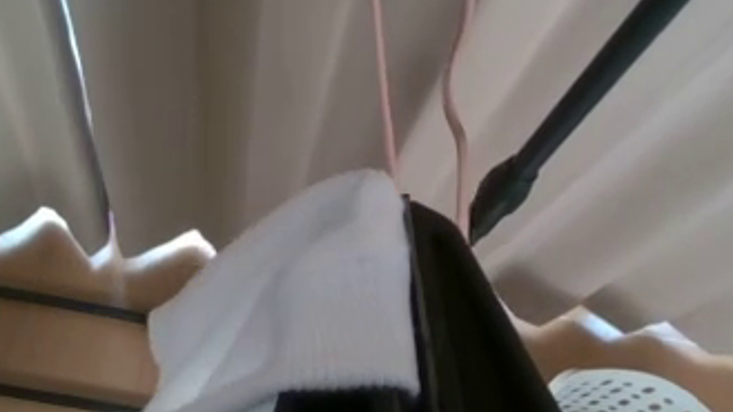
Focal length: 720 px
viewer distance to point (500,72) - 738 mm
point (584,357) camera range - 1342 mm
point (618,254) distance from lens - 1067 mm
